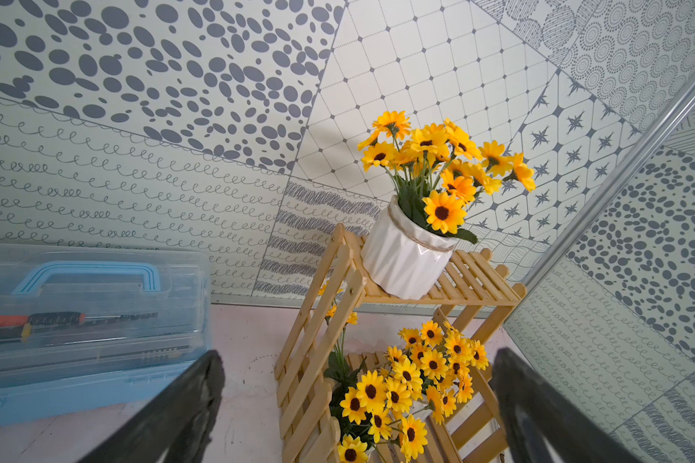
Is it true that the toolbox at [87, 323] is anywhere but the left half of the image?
No.
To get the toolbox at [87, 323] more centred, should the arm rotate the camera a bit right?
No.
